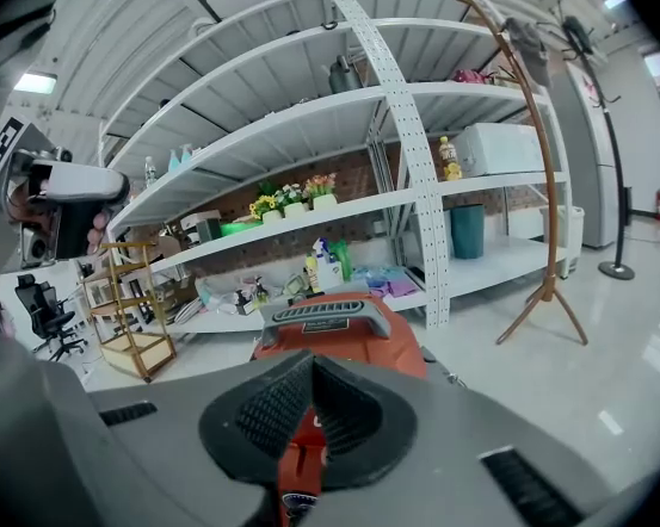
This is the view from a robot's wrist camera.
<question>please estimate depth for the vacuum cleaner
Answer in millimetres. If it isn't there, say "missing".</question>
<answer>about 211 millimeters</answer>
<question>What's nearer the camera in this picture, the surface at (300, 118) or the surface at (201, 305)?</question>
<answer>the surface at (300, 118)</answer>
